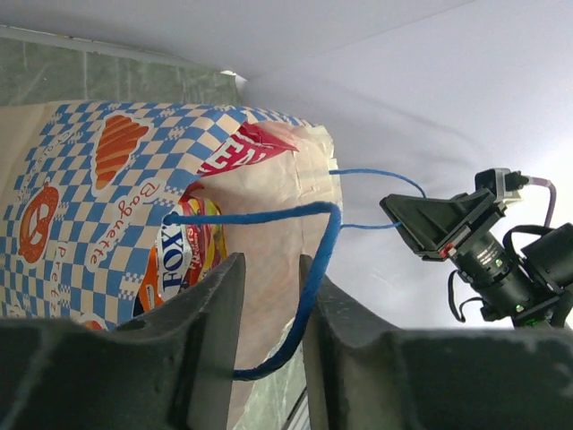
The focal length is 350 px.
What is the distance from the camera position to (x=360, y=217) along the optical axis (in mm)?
719

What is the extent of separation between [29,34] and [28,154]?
192 millimetres

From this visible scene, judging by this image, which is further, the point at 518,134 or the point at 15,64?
the point at 518,134

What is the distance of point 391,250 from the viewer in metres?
0.71

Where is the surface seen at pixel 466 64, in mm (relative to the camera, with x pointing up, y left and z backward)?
(251, -298, -571)

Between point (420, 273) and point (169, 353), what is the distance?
704 millimetres

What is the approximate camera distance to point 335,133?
2.281 ft

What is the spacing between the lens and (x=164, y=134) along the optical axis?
8.39 inches

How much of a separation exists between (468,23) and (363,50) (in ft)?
0.56

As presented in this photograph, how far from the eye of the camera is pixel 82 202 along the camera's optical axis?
20.2cm

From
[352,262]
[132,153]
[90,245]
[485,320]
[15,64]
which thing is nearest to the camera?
[90,245]

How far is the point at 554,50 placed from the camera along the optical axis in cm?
51.9

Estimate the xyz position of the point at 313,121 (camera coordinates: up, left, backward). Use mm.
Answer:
(194, -57, -709)

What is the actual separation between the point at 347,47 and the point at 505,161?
0.34 metres

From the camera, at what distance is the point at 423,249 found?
1.378 feet

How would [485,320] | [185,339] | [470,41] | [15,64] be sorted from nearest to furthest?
[185,339], [15,64], [485,320], [470,41]

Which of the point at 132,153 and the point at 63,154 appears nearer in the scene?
the point at 132,153

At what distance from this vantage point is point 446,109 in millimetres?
600

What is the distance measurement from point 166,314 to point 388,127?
63.8cm

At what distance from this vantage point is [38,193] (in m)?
0.23

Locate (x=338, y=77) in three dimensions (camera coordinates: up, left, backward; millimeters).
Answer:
(266, -101, -665)

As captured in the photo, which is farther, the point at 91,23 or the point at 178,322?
the point at 91,23

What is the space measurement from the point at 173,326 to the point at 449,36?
0.66m
